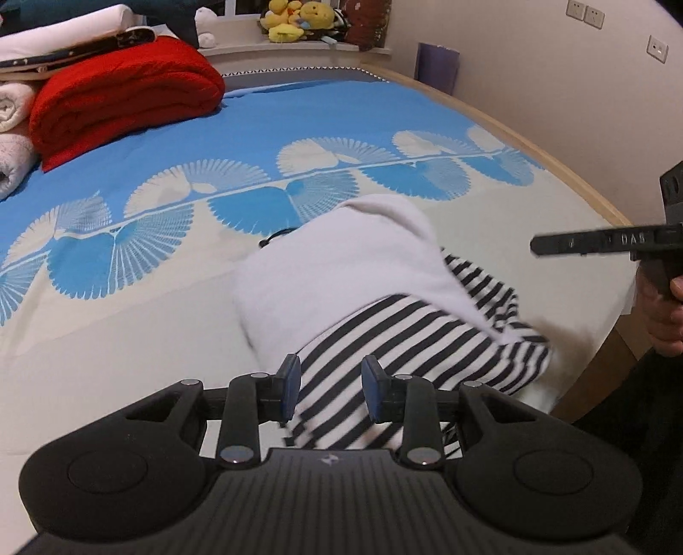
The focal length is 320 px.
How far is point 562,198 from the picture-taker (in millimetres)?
690

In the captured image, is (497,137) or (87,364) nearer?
(87,364)

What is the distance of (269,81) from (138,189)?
32.42 inches

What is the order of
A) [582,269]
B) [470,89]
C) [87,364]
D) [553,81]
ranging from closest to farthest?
[87,364], [582,269], [553,81], [470,89]

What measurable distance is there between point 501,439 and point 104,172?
818 mm

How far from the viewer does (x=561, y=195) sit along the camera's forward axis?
2.286 feet

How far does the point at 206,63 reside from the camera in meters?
0.713

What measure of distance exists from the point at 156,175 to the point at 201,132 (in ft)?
0.748

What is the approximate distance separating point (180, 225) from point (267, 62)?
1.161 meters

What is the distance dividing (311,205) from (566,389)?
49.1cm

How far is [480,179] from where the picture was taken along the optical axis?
676 mm

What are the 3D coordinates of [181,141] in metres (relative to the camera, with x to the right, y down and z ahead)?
(-0.387, -0.360, 0.671)

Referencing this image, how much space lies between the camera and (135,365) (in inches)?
11.86

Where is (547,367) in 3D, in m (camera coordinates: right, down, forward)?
(0.289, 0.114, 0.350)

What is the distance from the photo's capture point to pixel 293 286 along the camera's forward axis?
0.288 metres

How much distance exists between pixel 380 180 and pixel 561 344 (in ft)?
1.472

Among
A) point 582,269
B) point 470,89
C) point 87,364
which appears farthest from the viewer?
point 470,89

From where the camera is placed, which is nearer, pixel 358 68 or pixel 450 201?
pixel 450 201

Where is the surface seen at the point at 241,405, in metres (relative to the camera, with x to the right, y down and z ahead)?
(-0.026, 0.034, 0.082)

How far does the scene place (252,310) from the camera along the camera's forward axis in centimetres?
29.3

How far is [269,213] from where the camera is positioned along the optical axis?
1.651ft

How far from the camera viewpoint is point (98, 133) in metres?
0.614

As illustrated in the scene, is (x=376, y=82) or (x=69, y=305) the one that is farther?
(x=376, y=82)
